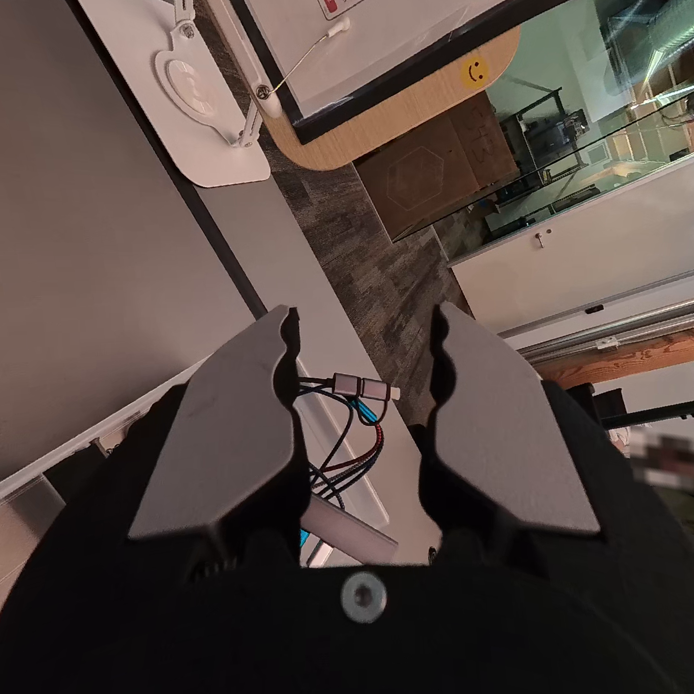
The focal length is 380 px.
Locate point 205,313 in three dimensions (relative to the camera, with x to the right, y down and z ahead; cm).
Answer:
(-13.7, -3.4, 38.4)

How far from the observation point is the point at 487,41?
306mm

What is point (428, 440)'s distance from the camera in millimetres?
77

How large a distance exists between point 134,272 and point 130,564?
32.8cm

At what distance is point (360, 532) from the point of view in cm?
25.6

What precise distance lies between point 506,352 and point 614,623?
62 mm

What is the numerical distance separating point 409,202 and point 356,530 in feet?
8.742

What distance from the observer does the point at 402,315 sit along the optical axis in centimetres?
257.6

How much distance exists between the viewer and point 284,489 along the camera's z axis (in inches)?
2.87

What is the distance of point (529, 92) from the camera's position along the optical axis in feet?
13.334

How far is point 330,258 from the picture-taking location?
6.667 ft

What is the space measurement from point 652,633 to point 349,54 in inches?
15.63

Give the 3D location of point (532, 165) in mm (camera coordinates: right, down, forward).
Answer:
(1811, -1764, 3541)

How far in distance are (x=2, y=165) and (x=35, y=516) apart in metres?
0.238

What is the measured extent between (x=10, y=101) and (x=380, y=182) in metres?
2.592

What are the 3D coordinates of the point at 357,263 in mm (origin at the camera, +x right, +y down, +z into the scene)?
(76, -506, 2278)

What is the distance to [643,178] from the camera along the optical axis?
297.9cm

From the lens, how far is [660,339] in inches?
92.95
